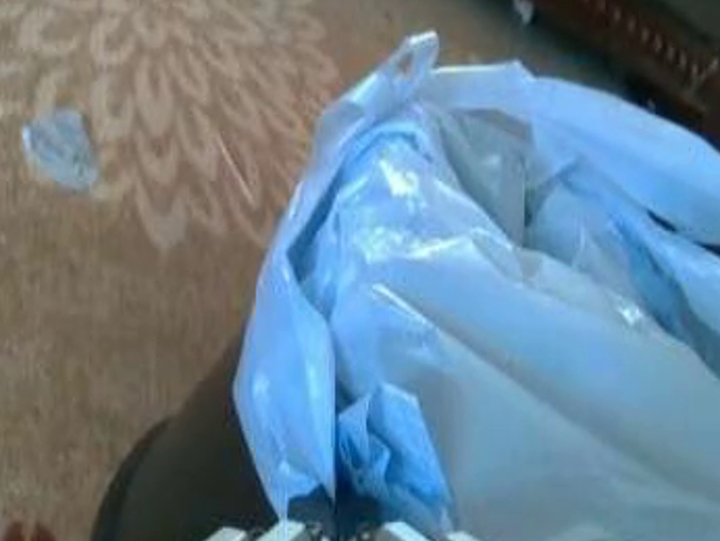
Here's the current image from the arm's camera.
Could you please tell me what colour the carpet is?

Brown with a lighter tan pattern

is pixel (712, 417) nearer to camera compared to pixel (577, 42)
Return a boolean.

true

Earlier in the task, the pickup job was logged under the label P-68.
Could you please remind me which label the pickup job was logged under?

The pickup job was logged under the label P-68.

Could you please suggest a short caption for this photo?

Plastic bag above a patterned carpet

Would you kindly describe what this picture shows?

A large, shiny, crumpled plastic bag is in front of the camera, with a brown patterned carpet and a small crumpled piece of clear-looking material behind it.

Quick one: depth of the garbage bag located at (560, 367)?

8.8in

